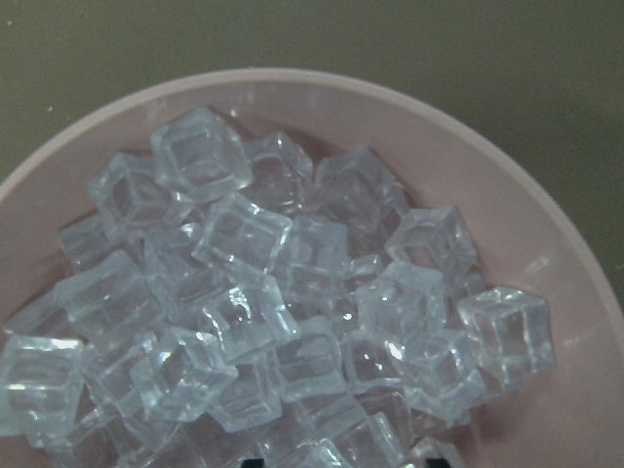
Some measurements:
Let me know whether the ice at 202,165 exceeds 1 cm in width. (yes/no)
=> Yes.
